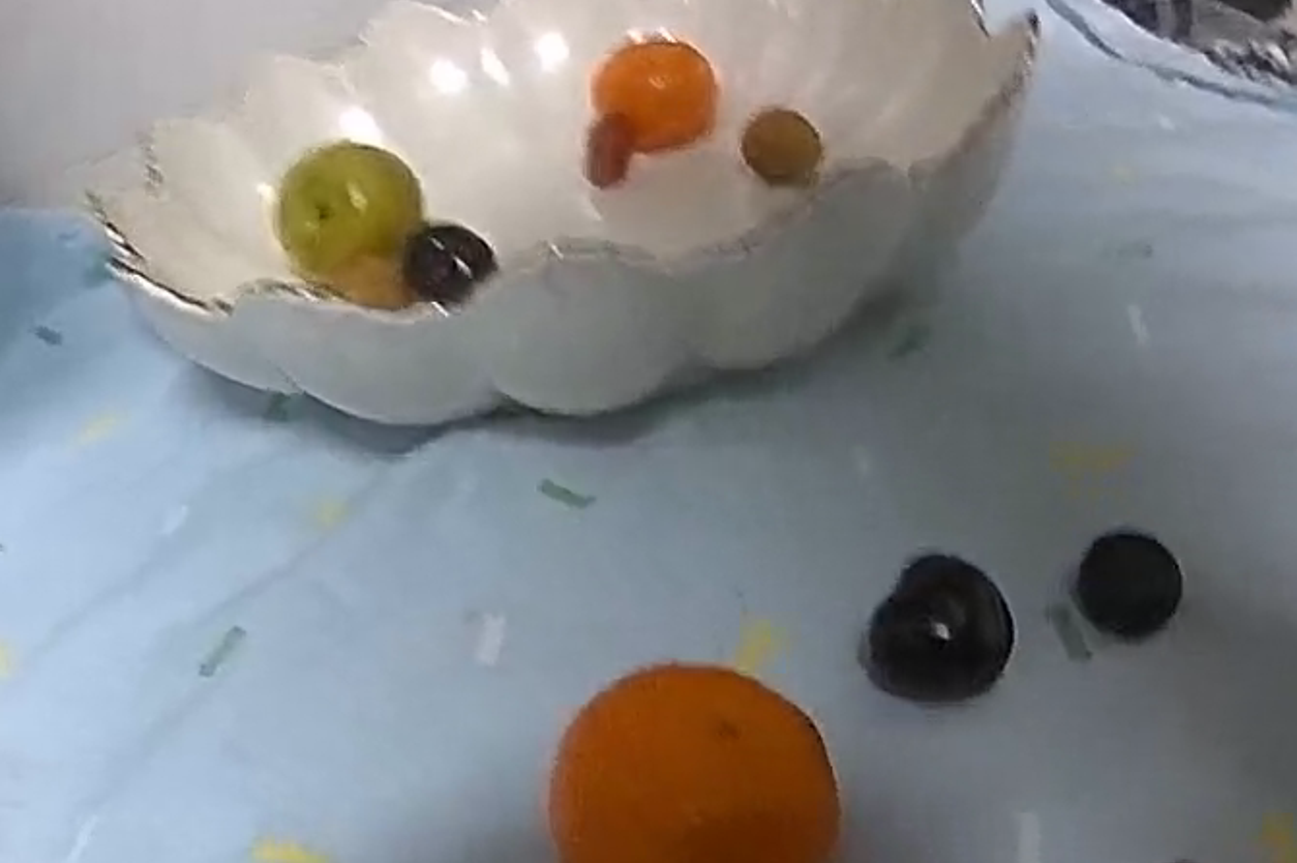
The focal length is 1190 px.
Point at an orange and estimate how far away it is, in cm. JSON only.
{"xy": [693, 802], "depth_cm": 17.0}
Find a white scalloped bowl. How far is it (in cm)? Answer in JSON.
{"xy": [719, 337], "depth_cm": 26.0}
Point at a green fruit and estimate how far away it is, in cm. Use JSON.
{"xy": [351, 206], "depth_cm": 35.2}
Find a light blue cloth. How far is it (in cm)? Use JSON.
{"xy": [293, 637], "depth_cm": 26.0}
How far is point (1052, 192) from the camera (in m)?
0.344
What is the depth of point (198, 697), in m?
0.253
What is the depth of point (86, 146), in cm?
40.8
